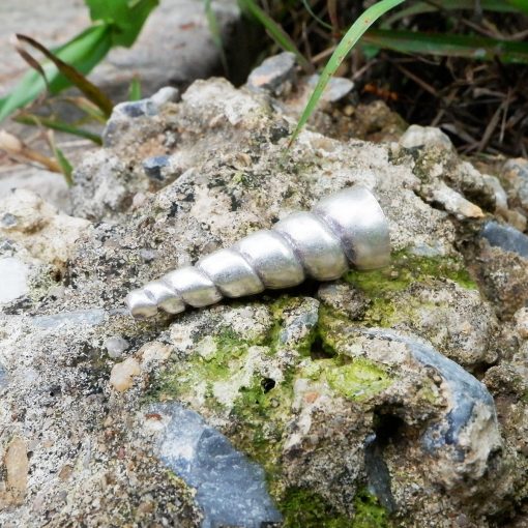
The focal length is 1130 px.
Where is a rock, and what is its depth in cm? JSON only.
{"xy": [459, 420], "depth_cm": 15.9}
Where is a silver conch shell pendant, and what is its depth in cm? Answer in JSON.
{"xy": [277, 256], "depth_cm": 17.2}
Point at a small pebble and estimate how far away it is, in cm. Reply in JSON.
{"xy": [17, 469], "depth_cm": 16.9}
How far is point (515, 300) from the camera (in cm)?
19.5
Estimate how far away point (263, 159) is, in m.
0.197
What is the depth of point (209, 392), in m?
0.166
